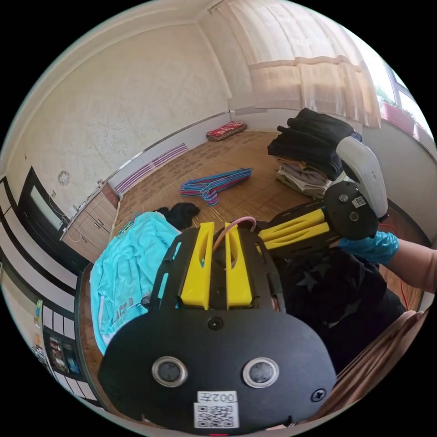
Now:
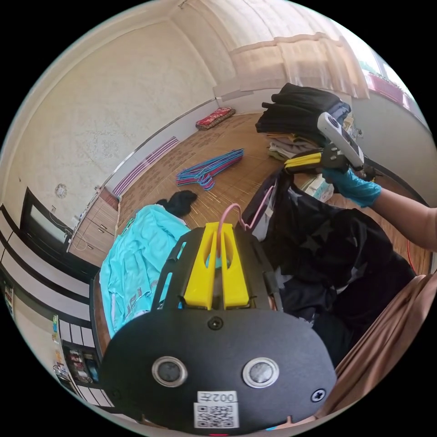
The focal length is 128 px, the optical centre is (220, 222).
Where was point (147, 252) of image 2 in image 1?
[142, 261]
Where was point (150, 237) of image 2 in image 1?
[147, 246]
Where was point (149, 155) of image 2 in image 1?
[156, 158]
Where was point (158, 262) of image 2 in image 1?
[152, 274]
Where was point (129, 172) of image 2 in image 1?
[134, 172]
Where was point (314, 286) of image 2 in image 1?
[307, 318]
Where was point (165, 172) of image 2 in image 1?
[169, 179]
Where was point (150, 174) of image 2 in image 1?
[155, 178]
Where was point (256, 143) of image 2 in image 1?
[264, 163]
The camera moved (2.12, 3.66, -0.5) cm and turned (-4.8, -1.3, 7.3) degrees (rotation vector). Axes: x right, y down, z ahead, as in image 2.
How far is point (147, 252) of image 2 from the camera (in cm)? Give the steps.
In image 1: (142, 261)
Lens distortion: too large to triangulate
Estimated depth ~ 51.2 cm
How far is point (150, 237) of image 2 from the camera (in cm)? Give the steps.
In image 1: (147, 246)
Lens distortion: too large to triangulate
Estimated depth ~ 55.2 cm
